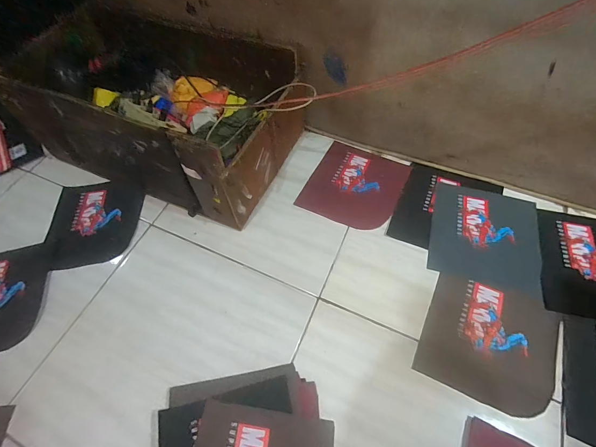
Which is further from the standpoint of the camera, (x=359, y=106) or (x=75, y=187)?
(x=75, y=187)

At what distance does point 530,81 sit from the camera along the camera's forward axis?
53.6 centimetres

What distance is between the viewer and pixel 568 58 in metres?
0.488

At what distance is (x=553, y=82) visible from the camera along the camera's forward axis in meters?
0.521

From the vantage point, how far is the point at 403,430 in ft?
1.682

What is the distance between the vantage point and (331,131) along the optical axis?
2.587 feet

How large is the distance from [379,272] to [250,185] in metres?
0.305

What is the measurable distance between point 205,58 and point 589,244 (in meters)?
0.929

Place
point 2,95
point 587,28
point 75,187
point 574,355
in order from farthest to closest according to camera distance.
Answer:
point 75,187 → point 2,95 → point 574,355 → point 587,28

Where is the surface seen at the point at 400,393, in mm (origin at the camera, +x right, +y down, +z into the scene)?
(163, 268, 537)

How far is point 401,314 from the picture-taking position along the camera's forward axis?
593mm

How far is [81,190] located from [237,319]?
1.776 feet

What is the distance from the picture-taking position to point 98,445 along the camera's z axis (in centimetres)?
52.3

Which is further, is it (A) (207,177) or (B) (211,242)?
(B) (211,242)

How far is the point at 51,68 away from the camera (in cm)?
68.4

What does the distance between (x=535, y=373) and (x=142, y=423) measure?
0.632 metres

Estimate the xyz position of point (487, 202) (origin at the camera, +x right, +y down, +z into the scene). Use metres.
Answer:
(0.409, -0.049, 0.706)

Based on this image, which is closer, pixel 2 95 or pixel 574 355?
pixel 574 355

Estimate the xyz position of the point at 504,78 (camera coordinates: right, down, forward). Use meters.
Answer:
(0.359, -0.254, 0.554)

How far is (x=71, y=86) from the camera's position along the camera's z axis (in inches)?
27.74

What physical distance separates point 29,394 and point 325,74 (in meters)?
0.808

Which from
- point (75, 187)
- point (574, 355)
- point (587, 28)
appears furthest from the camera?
point (75, 187)

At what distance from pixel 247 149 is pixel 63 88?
0.483 meters
